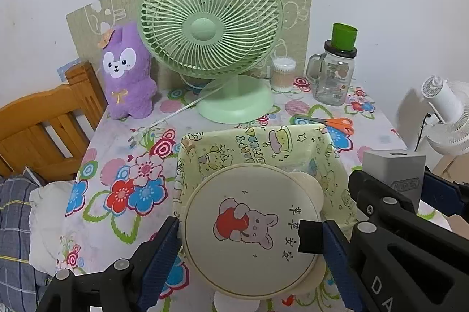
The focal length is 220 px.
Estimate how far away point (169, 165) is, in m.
0.38
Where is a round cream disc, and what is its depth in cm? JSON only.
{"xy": [247, 231], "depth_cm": 10.8}
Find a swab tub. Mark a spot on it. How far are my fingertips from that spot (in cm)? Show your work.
Where the fingertips would meet: pixel (249, 219), depth ≈ 13.1 cm
Swab tub: pixel (283, 74), depth ≈ 47.5 cm
Ahead = object depth - fingertip depth = 47.5 - 13.1 = 34.4 cm
Right of the fingertips ≈ 7.7 cm
Down from the fingertips ≈ -23.5 cm
Total distance = sqrt(ahead^2 + right^2 + down^2) = sqrt(34.4^2 + 7.7^2 + (-23.5)^2) = 42.4 cm
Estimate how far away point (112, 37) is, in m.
0.37
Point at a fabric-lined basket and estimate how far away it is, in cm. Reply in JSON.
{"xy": [247, 140], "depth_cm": 29.6}
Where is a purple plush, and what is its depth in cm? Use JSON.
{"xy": [128, 72], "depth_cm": 39.1}
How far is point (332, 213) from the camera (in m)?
0.27
